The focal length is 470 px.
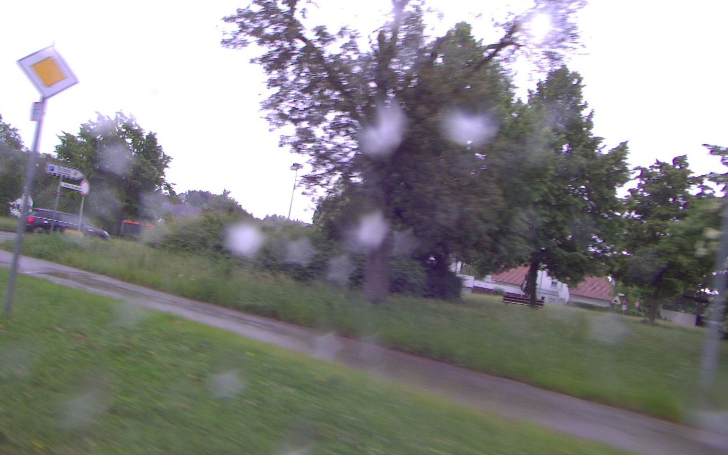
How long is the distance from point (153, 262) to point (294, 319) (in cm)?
529

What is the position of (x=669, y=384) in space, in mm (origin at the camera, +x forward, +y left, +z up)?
(6280, -4107, -2039)

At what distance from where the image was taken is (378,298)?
362 inches

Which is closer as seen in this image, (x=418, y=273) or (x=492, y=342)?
(x=492, y=342)

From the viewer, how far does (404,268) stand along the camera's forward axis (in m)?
13.2

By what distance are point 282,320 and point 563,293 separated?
7141 centimetres

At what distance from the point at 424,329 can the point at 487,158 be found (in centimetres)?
401

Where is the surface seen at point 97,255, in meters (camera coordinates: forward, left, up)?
(12.75, 7.40, -0.74)

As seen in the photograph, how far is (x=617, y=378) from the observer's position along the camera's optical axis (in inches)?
242

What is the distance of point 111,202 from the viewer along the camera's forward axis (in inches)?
1278

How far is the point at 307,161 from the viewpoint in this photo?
9.70 m

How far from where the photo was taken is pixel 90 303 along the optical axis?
19.9 feet

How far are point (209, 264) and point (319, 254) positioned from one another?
2.92m

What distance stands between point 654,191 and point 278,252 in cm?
2384

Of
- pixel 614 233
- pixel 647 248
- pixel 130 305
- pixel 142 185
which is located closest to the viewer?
pixel 130 305

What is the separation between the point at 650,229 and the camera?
86.0ft

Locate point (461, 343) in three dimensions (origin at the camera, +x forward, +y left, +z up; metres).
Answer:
(6.84, -1.44, -1.65)

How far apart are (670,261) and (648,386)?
77.6 ft

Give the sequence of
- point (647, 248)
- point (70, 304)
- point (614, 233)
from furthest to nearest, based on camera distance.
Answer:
point (647, 248), point (614, 233), point (70, 304)

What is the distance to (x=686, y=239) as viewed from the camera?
38.5 feet

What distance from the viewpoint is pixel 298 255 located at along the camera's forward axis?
12.7 meters

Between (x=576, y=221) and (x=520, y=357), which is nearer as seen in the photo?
(x=520, y=357)

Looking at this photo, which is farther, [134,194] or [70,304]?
[134,194]
